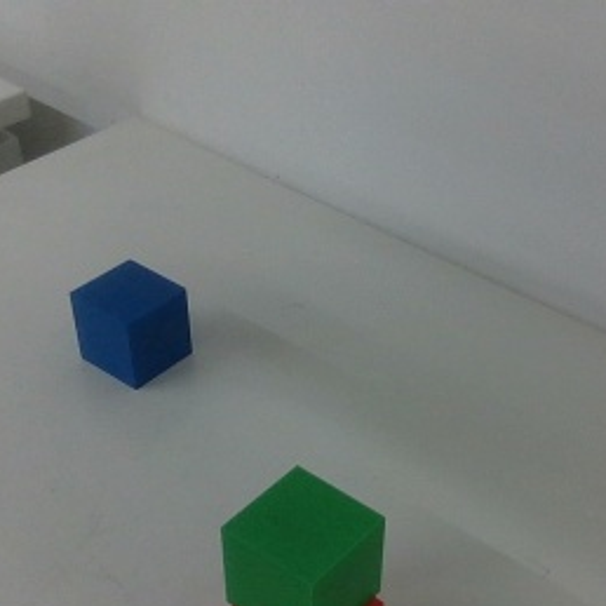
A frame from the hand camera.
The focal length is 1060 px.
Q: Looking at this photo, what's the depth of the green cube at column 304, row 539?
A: The depth is 0.442 m.
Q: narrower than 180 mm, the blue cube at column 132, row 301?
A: yes
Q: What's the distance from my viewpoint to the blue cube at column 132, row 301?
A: Estimated at 0.644 m.
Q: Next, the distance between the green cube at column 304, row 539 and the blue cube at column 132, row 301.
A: I'd say 0.262 m.
